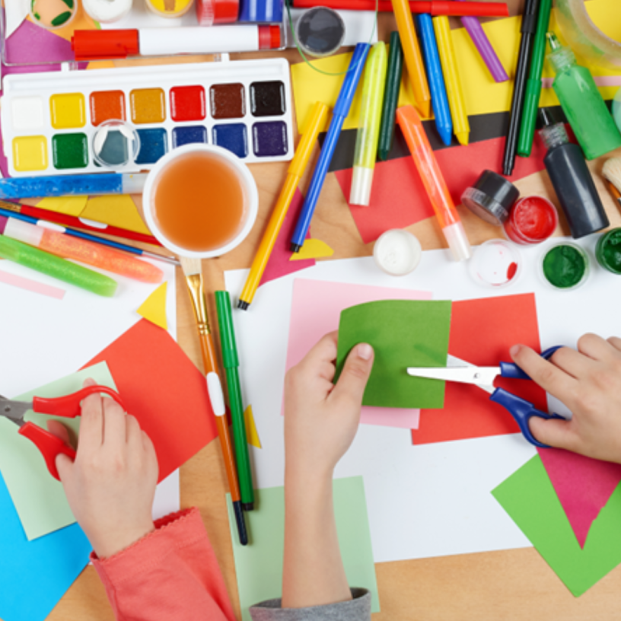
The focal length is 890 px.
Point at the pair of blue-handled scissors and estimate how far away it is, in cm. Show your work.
Location: (495, 394)
Endpoints: (409, 367), (564, 418)
Apparent span = √((564 - 409)² + (418 - 367)²) = 163 px
Real span ≈ 10.7 cm
Depth = focal length · real span / apparent span = 890 · 10.7 / 163 = 58.4 cm
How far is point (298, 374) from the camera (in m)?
0.55
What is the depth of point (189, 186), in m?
0.56
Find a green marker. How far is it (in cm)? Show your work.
Location: (235, 397)
Endpoints: (221, 291), (249, 510)
Apparent span = √((249 - 221)² + (510 - 291)²) = 221 px
Real span ≈ 14.5 cm
Depth = focal length · real span / apparent span = 890 · 14.5 / 221 = 58.4 cm
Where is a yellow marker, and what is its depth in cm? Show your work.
Location: (283, 202)
Endpoints: (242, 308), (323, 104)
Apparent span = √((323 - 242)² + (308 - 104)²) = 219 px
Real span ≈ 14.5 cm
Depth = focal length · real span / apparent span = 890 · 14.5 / 219 = 58.9 cm
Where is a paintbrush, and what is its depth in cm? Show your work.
Location: (213, 384)
Endpoints: (190, 259), (245, 544)
Apparent span = √((245 - 190)² + (544 - 259)²) = 290 px
Real span ≈ 19.1 cm
Depth = focal length · real span / apparent span = 890 · 19.1 / 290 = 58.6 cm
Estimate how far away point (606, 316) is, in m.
0.60
